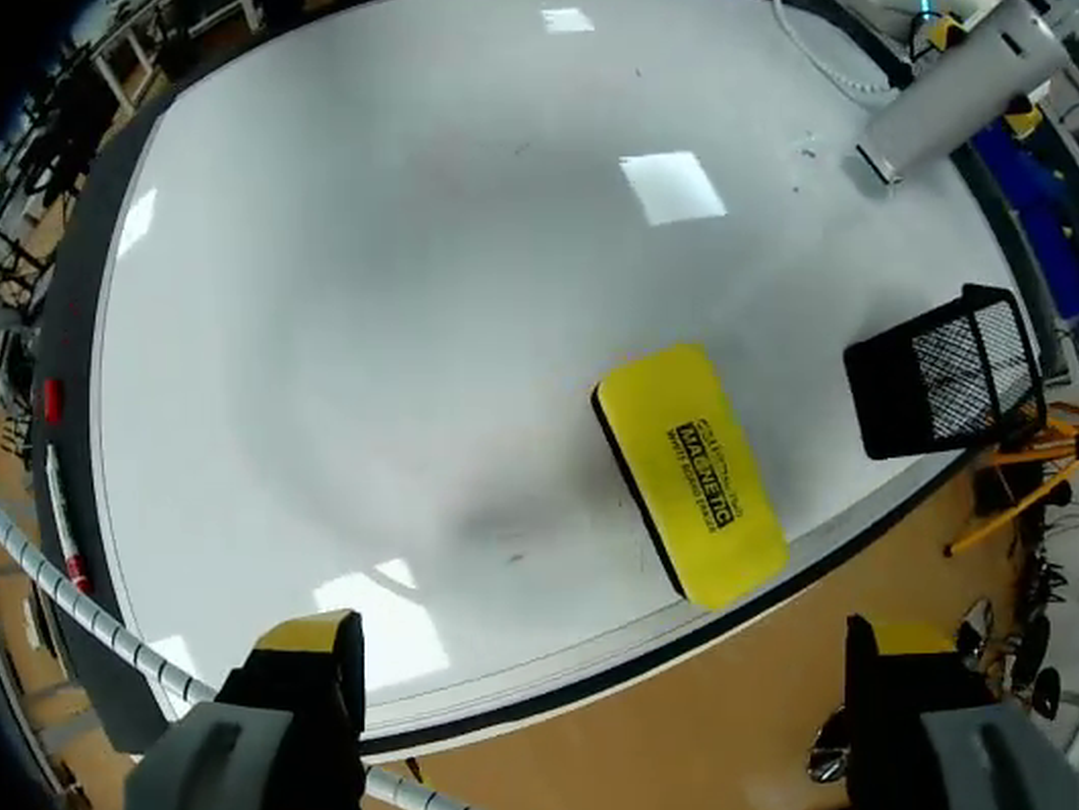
Before I do anything, I need to know how wide the yellow rectangular eraser is. (Unit: centimetres) Tell me briefly. -> 5.4 cm
Depth of the yellow rectangular eraser from the viewer? (Unit: centimetres) Answer in a sentence. -> I'd say 17.3 cm.
